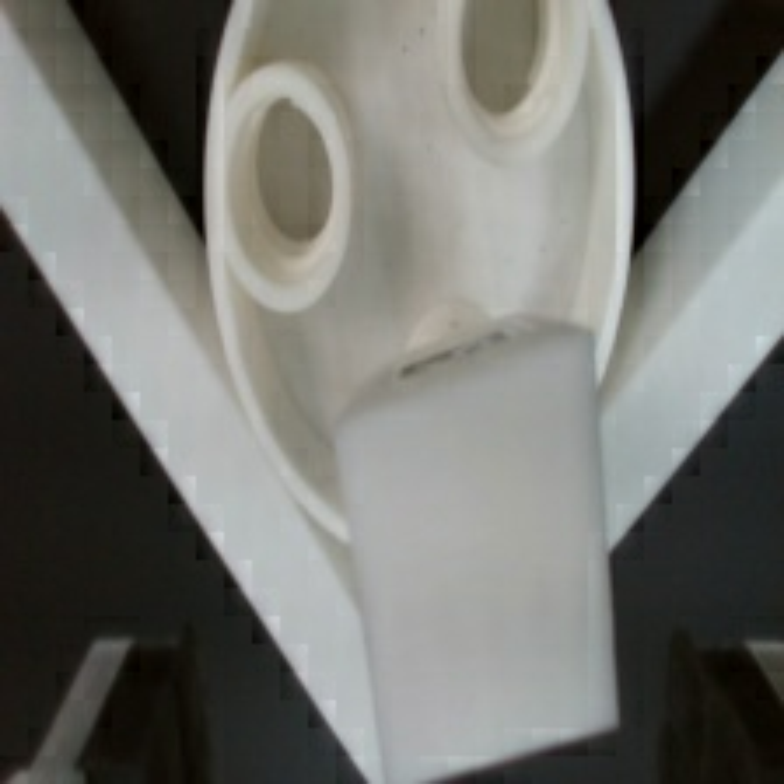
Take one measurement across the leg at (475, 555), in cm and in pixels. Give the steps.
Actual size ≈ 3.6 cm
Opposite edges: (359, 573), (605, 537)
Apparent size = √((605 − 359)² + (573 − 537)²) = 249 px
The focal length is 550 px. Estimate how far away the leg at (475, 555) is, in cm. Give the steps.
Depth = focal length × actual size / apparent size = 550 × 3.6 / 249 = 8.0 cm
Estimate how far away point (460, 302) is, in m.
0.159
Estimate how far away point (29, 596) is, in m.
0.180
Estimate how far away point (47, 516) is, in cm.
17.5
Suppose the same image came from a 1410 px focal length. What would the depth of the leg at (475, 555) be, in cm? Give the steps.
Depth = focal length × actual size / apparent size = 1410 × 3.6 / 249 = 20.4 cm
